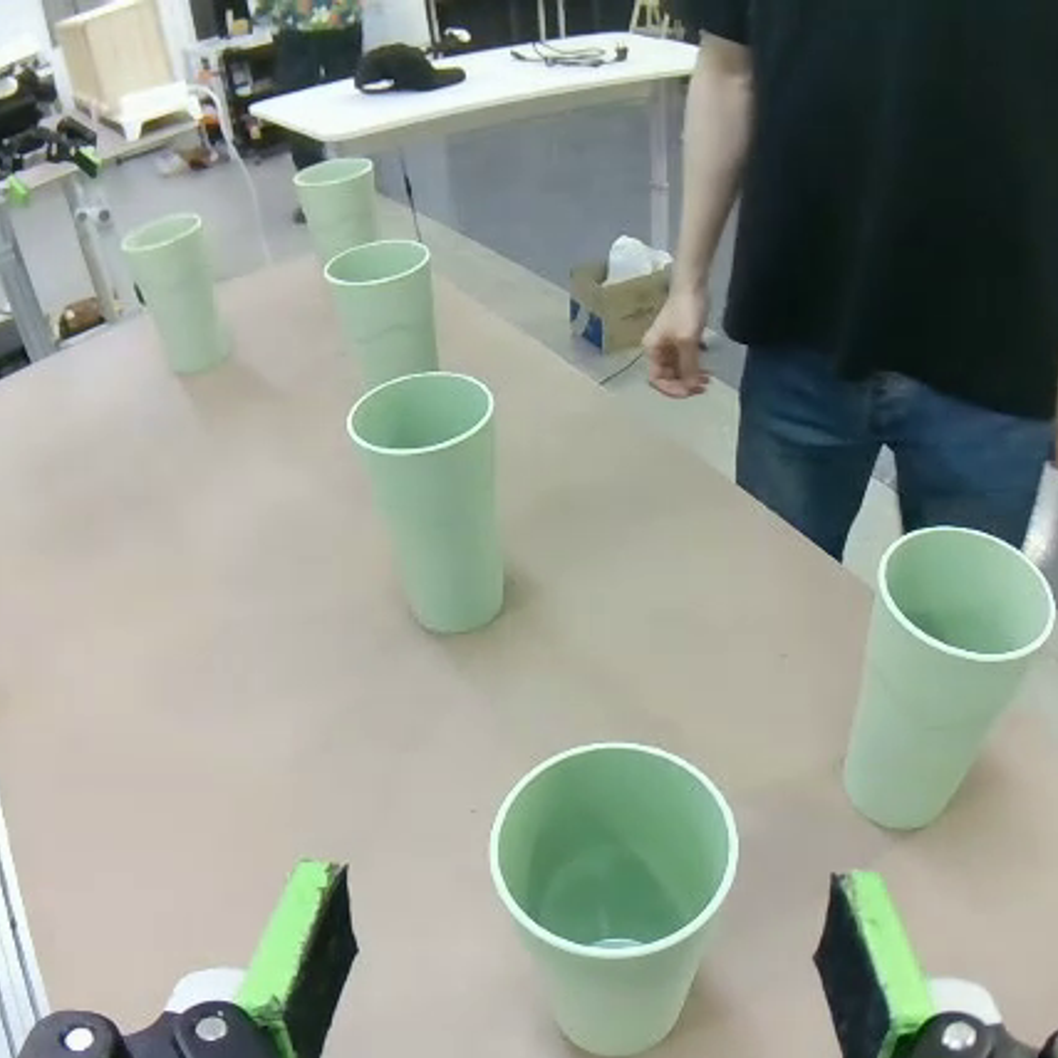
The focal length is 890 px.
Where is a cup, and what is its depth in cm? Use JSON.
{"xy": [608, 898], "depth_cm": 38.1}
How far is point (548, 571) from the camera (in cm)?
64.1
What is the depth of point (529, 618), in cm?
61.1
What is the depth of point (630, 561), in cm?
64.1
